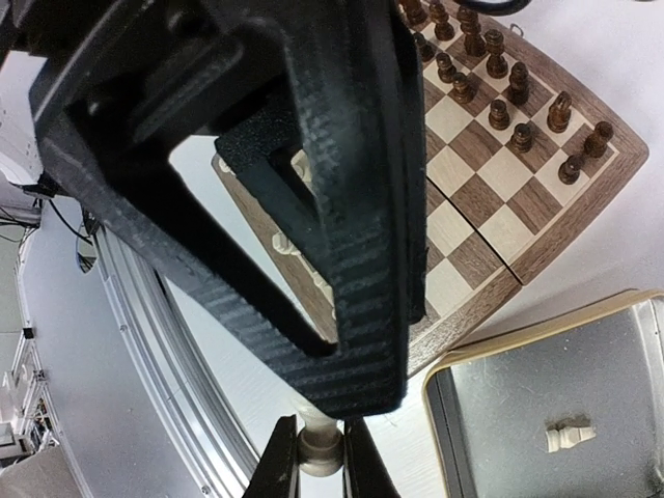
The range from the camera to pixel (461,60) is 24.5cm.
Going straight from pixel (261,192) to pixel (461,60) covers 23.4cm.
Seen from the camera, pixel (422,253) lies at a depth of 9.0cm.
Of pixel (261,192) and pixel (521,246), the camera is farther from pixel (521,246).
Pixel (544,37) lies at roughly 23.3cm from the camera.
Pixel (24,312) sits 70.8cm from the camera.
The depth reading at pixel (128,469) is 43.4cm.
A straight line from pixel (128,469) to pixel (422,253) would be 59.5cm long.
